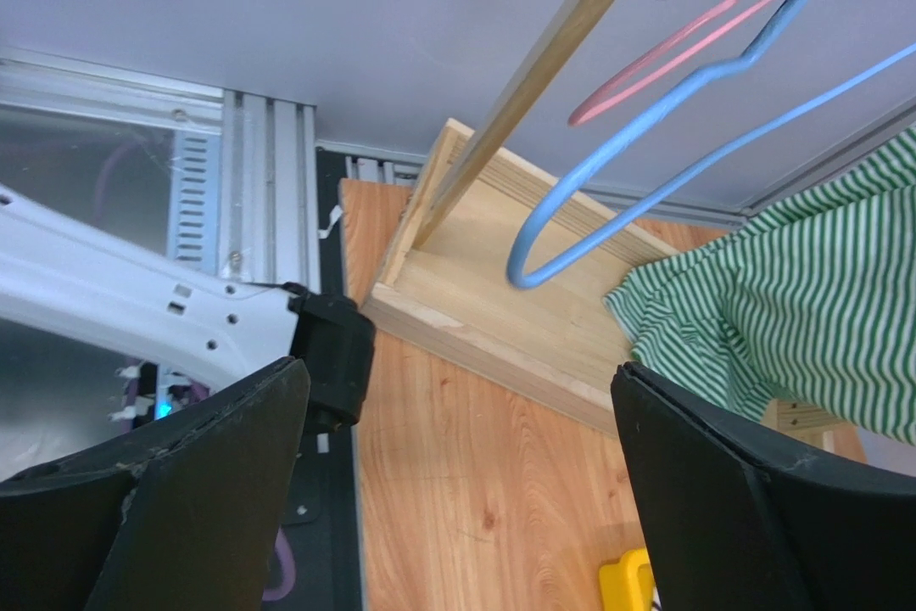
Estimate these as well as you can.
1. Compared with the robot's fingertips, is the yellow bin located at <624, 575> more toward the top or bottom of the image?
Bottom
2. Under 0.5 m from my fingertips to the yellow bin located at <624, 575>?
Yes
